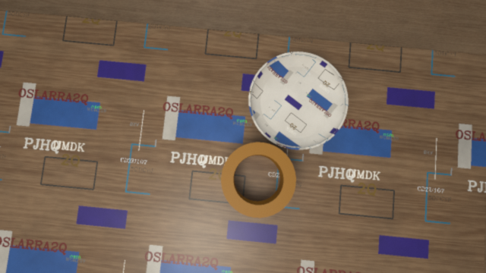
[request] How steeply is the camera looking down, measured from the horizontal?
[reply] 85 degrees
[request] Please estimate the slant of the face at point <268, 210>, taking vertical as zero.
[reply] 90 degrees
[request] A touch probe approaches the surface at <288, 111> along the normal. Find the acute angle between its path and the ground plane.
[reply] 90 degrees
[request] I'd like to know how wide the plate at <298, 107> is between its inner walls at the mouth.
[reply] 158 millimetres
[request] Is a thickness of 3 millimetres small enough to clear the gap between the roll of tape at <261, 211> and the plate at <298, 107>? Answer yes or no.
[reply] Yes
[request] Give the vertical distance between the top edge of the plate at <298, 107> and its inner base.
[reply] 17 millimetres
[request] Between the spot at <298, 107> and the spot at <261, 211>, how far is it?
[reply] 184 millimetres
